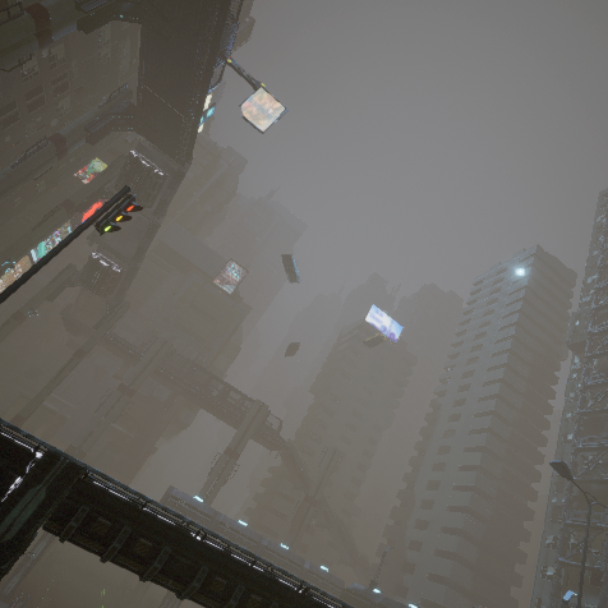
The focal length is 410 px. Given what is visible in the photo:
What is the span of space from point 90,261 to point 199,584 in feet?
150

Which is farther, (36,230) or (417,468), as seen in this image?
(417,468)

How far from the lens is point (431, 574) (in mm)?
49288

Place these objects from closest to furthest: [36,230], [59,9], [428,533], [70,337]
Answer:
[59,9] < [36,230] < [428,533] < [70,337]

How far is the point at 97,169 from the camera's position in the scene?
7298 cm

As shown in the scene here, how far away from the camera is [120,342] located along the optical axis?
59.7 metres

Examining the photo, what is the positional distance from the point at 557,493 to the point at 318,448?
45179 mm

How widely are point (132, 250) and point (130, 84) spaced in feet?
66.9

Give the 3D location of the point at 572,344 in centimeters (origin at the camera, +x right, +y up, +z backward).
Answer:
(3618, -549, -5114)

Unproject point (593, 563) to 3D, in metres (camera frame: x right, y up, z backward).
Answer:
(25.72, -23.15, -32.24)

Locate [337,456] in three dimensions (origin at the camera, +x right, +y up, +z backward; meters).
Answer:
(5.61, -24.54, -63.27)

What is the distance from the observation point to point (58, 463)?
41.6ft

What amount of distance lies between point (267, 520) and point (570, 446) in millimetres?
49197

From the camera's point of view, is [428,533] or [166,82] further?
[428,533]

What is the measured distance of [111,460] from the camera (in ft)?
211

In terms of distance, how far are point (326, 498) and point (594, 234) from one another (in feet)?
203

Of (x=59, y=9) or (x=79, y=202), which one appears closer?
(x=59, y=9)

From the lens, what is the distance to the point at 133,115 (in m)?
39.2

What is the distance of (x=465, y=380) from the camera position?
6957 centimetres

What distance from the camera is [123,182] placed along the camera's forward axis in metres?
43.5

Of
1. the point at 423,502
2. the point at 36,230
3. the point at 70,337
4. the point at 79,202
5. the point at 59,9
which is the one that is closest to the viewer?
the point at 59,9

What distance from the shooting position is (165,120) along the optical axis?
128 feet

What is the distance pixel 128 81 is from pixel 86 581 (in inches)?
2697
